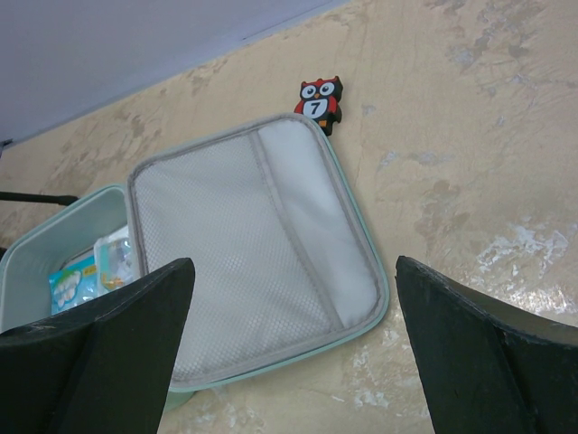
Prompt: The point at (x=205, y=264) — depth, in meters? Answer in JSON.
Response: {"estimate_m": 0.336}

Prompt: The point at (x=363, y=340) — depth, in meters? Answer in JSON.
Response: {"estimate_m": 0.322}

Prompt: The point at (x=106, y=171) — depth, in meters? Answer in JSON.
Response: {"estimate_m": 0.566}

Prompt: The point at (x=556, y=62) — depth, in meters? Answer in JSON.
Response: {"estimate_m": 0.330}

